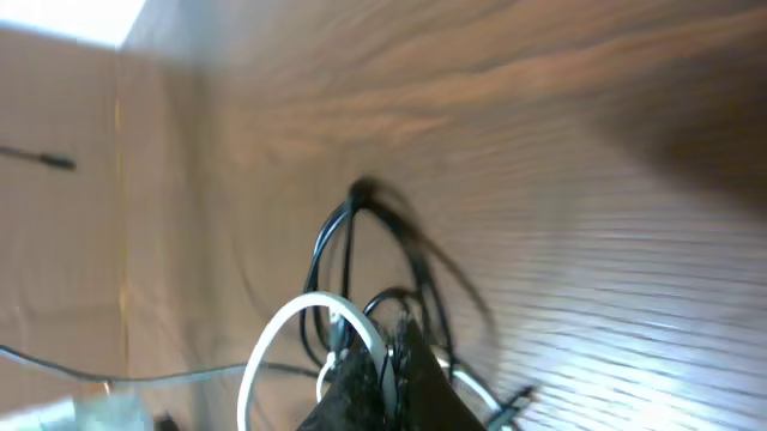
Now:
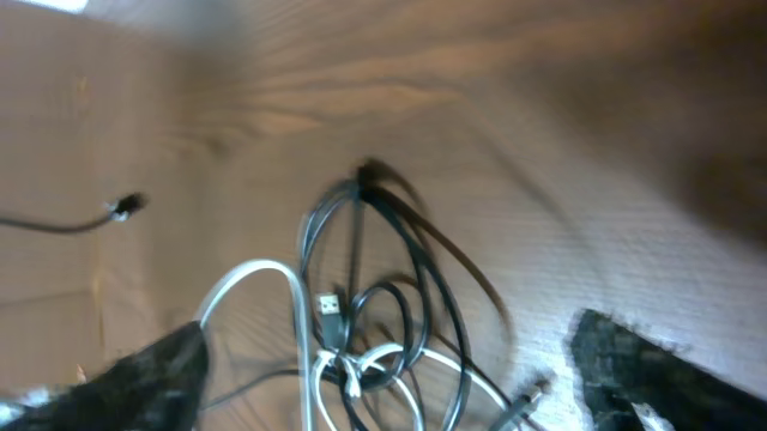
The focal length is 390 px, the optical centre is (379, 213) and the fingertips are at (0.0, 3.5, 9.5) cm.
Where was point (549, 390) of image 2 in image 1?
[535, 398]
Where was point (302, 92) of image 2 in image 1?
[315, 119]
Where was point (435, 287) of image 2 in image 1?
[431, 298]
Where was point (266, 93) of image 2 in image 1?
[284, 120]
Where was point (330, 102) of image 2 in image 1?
[338, 126]
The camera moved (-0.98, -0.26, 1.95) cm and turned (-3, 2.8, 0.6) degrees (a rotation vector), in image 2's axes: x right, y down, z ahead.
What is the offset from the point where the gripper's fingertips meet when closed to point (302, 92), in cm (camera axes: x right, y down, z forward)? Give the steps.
In image 1: (315, 119)
Lens distortion: small
Corrected for the turn = (315, 119) rotated by (3, -2.8, -0.6) degrees = (293, 97)
Parallax in x = 293 − 302 = -9 px, too small to triangulate
Estimated depth ≈ 26.4 cm
Right of the camera = (x − centre x) × depth / focal length = (302 − 379) × 26.4 / 390 = -5.2 cm
Down from the camera = (y − centre y) × depth / focal length = (92 − 213) × 26.4 / 390 = -8.2 cm
Offset = (right, down, depth) − fingertips = (-5.2, -8.2, 26.4) − (0.0, 3.5, 9.5) = (-5.2, -11.7, 16.9) cm
Between the fingers? no
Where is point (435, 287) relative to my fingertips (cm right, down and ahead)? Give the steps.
In image 1: (431, 298)
Lens distortion: small
Corrected for the turn = (431, 298) rotated by (3, -2.8, -0.6) degrees = (412, 276)
Parallax in x = 412 − 435 = -23 px
Pixels from centre = 412 − 379 = 33 px
Depth = (focal length × move right − pixels from centre × move ahead) / parallax = (390 × (-0.98) − 33 × 1.95) / (-23) = (-382.2 − 64.35) / (-23) = -446.55 / (-23) = 19.4 cm
Right of the camera = (x − centre x) × depth / focal length = (435 − 379) × 19.4 / 390 = 2.8 cm
Down from the camera = (y − centre y) × depth / focal length = (287 − 213) × 19.4 / 390 = 3.7 cm
Offset = (right, down, depth) − fingertips = (2.8, 3.7, 19.4) − (0.0, 3.5, 9.5) = (2.8, 0.2, 9.9) cm
Between the fingers? no
